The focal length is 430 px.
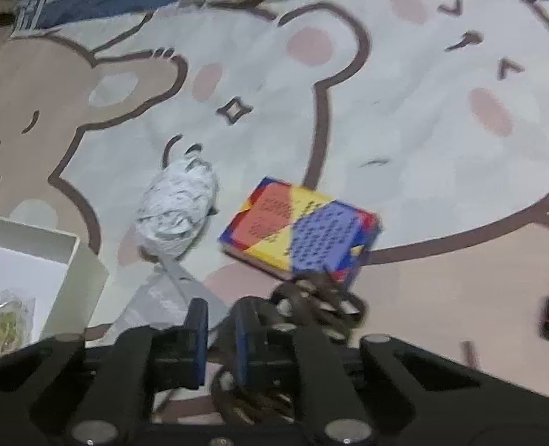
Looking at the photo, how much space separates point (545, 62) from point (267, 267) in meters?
0.296

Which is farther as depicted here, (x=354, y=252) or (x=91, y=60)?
(x=91, y=60)

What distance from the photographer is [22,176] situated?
391 millimetres

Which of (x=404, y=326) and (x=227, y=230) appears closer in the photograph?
(x=404, y=326)

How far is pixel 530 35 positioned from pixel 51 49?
558 millimetres

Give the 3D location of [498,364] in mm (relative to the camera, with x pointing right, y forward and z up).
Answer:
(128, 213, -80)

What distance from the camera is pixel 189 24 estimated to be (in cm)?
44.0

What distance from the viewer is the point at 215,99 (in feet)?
1.264

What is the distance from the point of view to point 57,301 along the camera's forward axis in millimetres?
251

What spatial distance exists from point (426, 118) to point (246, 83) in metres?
0.164

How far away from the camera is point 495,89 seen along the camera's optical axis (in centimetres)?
30.8

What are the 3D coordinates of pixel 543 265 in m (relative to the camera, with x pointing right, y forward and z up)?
(0.172, 0.237, -0.028)

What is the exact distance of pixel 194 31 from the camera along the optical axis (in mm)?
433

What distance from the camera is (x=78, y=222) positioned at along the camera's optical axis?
0.349 meters

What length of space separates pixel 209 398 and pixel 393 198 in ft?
0.572

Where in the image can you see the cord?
[320, 304]

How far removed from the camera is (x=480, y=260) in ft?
0.820

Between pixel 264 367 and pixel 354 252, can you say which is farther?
pixel 354 252
